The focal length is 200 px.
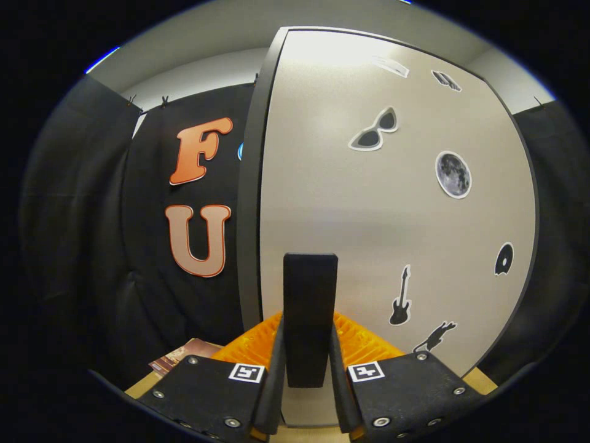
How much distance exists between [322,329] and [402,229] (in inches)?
3.74

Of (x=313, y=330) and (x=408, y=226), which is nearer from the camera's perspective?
(x=313, y=330)

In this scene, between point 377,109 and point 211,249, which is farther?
point 211,249

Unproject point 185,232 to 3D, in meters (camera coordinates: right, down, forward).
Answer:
(-0.408, 0.044, 0.672)

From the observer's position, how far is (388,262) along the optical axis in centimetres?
13.2

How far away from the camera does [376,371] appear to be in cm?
4.9

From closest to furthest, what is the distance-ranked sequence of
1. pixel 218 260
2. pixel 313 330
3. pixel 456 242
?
pixel 313 330
pixel 456 242
pixel 218 260

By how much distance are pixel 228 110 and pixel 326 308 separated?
90.2 centimetres

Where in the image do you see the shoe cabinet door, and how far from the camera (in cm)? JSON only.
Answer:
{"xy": [401, 202], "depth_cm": 13.1}

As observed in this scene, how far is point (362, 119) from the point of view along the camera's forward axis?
5.26 inches

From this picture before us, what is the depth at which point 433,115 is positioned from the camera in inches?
4.96

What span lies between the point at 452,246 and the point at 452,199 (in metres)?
0.045

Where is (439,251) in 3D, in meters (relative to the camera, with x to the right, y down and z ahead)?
(0.113, 0.026, 0.127)

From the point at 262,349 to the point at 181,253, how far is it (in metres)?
0.726

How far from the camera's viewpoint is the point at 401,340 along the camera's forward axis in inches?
5.12

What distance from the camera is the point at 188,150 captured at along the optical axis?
69.7 centimetres

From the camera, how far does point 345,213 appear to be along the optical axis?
5.28 inches

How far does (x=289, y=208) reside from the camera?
137 millimetres
